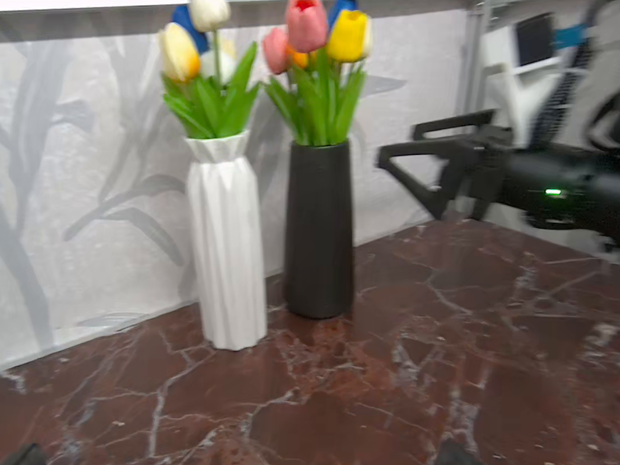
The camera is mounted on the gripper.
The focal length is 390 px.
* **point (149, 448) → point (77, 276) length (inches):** 10.3
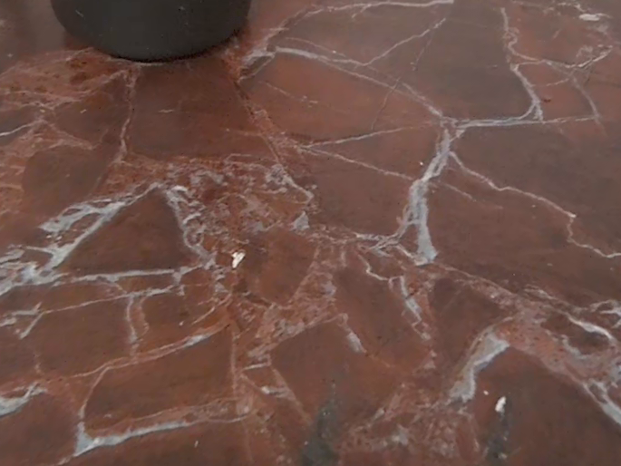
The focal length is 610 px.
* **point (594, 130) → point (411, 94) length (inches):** 3.5
